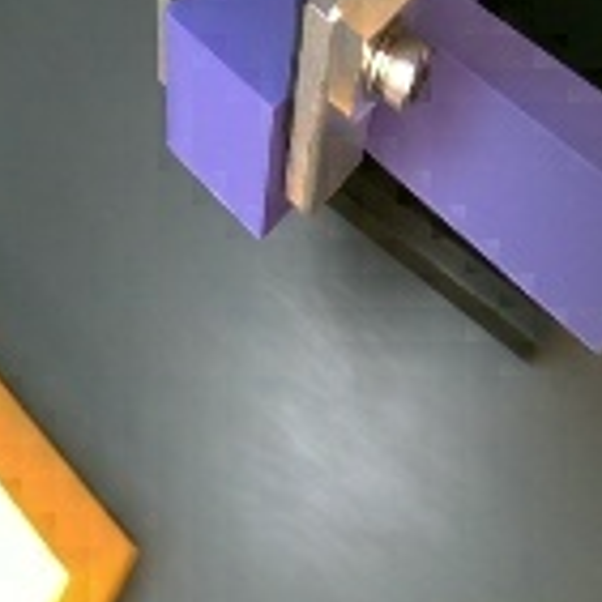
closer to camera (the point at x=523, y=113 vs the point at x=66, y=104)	the point at x=523, y=113
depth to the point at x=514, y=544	230 millimetres
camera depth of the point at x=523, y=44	149 millimetres
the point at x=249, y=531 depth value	250 millimetres
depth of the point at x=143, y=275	270 millimetres
